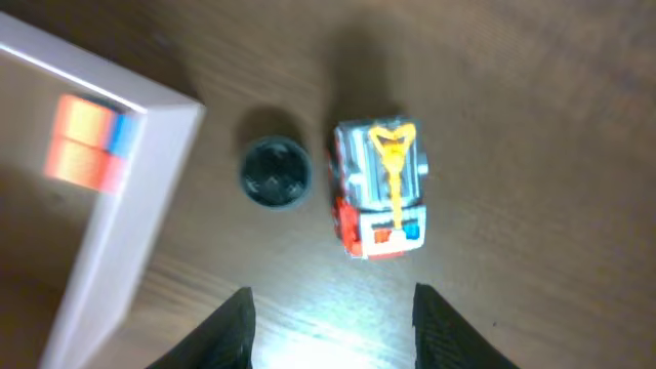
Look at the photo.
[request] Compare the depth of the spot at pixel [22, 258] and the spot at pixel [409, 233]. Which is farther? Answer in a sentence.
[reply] Between the spot at pixel [22, 258] and the spot at pixel [409, 233], the one lying at greater depth is the spot at pixel [22, 258].
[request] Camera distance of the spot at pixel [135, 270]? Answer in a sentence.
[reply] From the look of it, the spot at pixel [135, 270] is 248 mm from the camera.
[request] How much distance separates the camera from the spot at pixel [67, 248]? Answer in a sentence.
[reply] The camera is separated from the spot at pixel [67, 248] by 254 mm.
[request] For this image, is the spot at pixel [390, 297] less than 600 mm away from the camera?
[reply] Yep
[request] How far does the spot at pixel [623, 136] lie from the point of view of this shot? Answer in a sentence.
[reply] The camera's distance to the spot at pixel [623, 136] comes out to 281 mm.
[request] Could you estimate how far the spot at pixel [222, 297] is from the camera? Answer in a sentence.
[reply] From the look of it, the spot at pixel [222, 297] is 277 mm from the camera.
